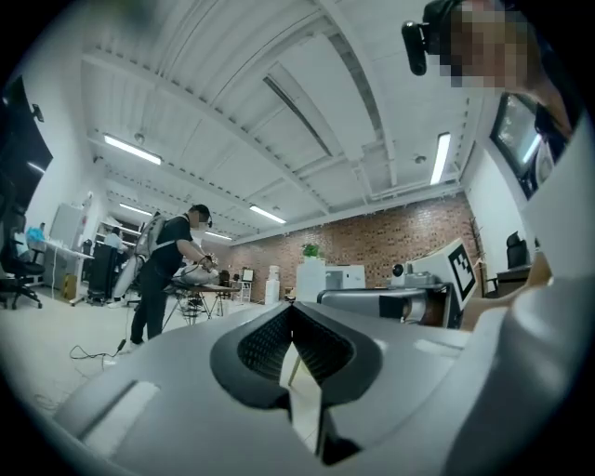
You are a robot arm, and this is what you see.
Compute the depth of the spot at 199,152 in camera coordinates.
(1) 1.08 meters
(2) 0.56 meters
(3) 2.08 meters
(3)
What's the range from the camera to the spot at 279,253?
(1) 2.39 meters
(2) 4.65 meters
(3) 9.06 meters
(2)
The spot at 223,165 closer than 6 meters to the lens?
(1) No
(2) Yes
(2)
